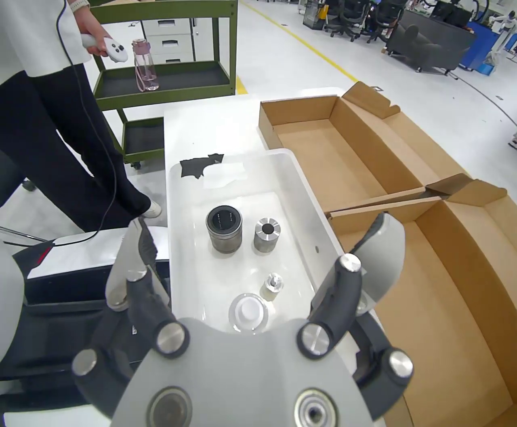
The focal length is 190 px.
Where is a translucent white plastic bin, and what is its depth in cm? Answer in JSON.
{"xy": [261, 184], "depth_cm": 36.3}
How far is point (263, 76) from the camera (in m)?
1.94
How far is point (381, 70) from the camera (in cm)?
207.0
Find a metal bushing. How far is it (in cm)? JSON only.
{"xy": [223, 220], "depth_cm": 29.0}
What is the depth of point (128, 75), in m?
1.01
